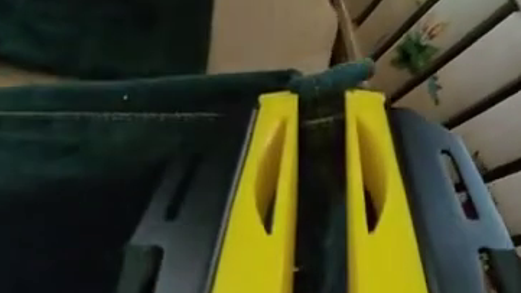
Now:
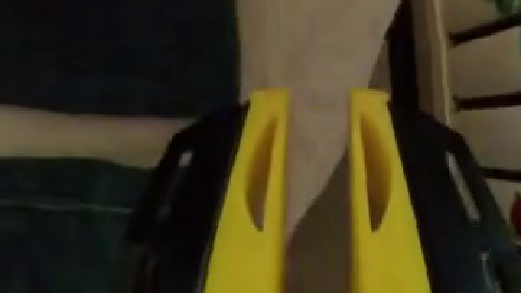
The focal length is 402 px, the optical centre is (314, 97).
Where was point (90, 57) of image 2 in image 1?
[188, 51]
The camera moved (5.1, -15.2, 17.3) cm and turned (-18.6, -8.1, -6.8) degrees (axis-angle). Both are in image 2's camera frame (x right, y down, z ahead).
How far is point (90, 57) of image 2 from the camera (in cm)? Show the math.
Match in image 1: (188, 51)
Lens distortion: too large to triangulate
Depth ≈ 17.5 cm
